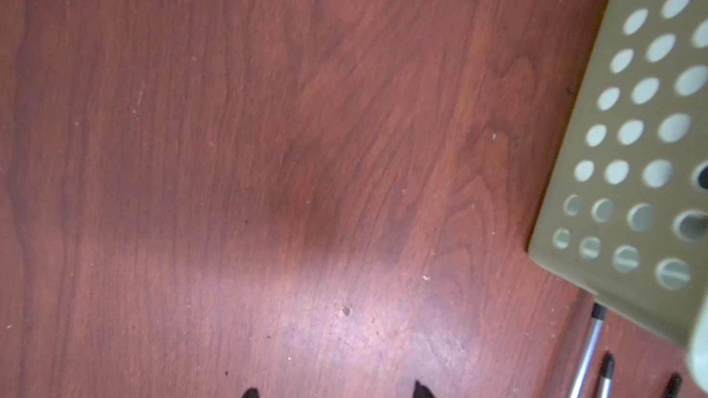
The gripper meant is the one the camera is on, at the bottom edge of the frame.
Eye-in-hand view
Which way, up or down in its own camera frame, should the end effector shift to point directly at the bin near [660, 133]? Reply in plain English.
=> Up in the wrist-cam view.
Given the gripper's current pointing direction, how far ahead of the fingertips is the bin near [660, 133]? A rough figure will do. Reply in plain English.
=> About 50mm.
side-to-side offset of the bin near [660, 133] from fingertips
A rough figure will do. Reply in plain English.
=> Probably 112mm right.
